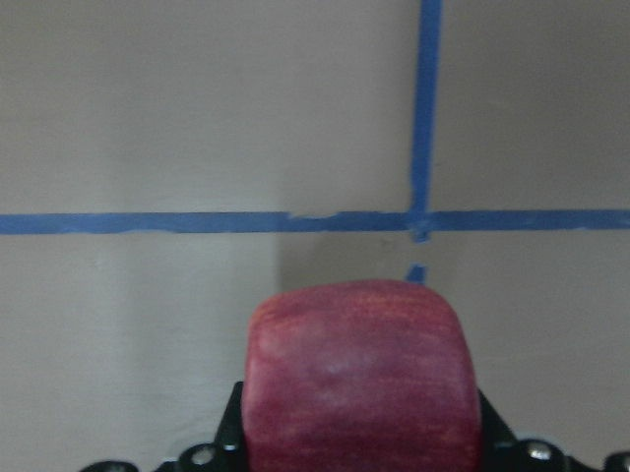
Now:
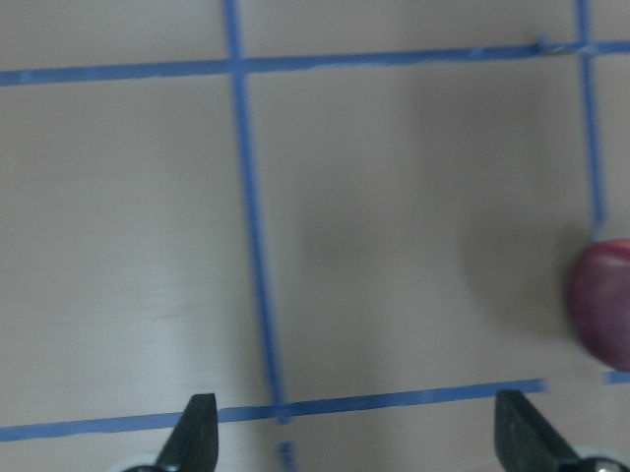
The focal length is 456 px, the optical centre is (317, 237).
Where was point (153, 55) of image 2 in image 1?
out of view
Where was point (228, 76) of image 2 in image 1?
out of view
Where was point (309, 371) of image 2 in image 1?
[553, 163]
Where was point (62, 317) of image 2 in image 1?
[210, 58]
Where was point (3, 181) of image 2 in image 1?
out of view
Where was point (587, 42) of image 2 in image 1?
out of view
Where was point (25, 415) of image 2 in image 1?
[155, 199]
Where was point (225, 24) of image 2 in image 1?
out of view
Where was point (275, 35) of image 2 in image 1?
out of view
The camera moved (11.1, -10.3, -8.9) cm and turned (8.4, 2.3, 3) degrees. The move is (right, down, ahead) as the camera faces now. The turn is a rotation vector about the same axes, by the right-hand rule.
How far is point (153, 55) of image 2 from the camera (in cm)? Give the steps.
Match in image 1: out of view, so can't triangulate
Depth by eye ≈ 31.1 cm
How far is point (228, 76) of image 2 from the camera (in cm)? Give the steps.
Match in image 1: out of view, so can't triangulate
Depth by eye ≈ 31.5 cm
